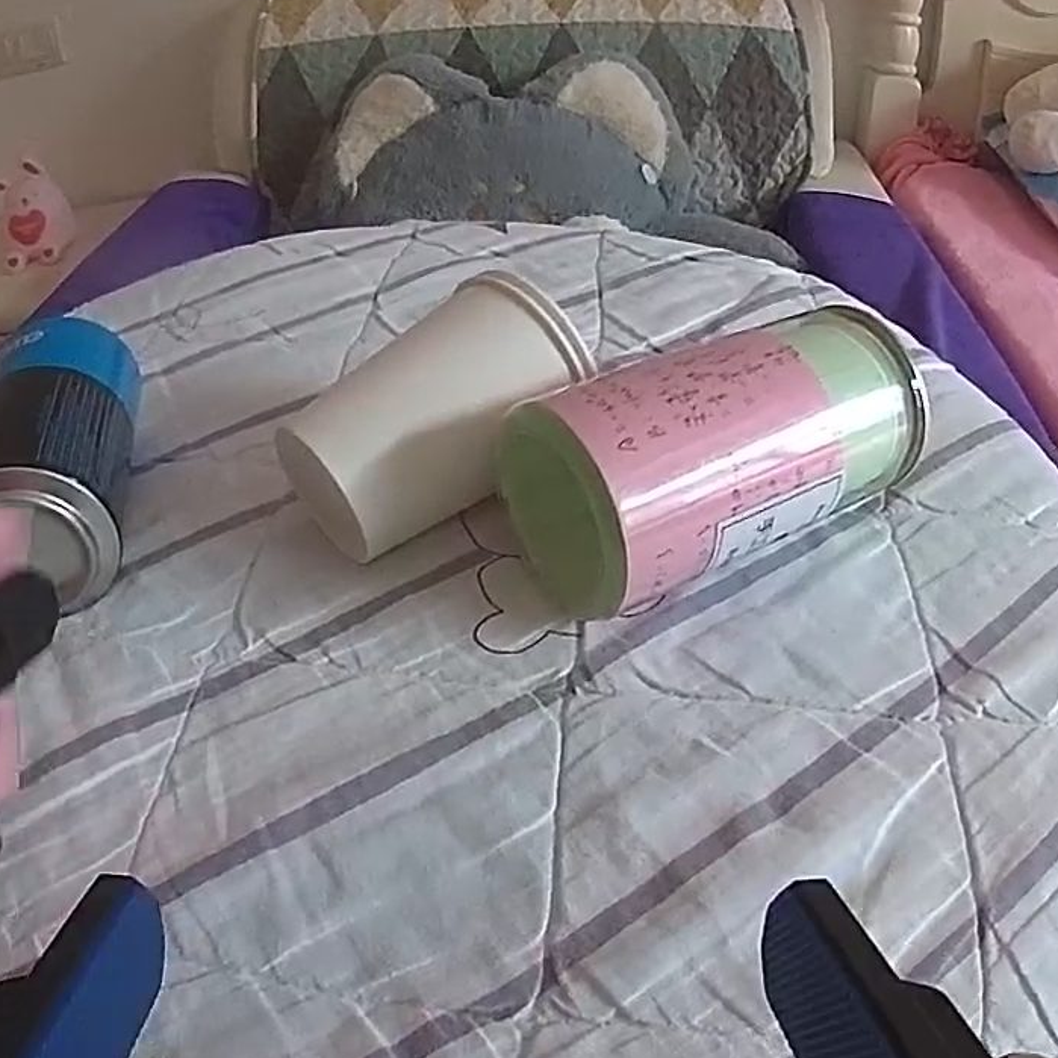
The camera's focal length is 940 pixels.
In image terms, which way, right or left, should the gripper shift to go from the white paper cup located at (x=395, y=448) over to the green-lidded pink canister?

right

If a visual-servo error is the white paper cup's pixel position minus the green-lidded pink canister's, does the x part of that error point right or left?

left

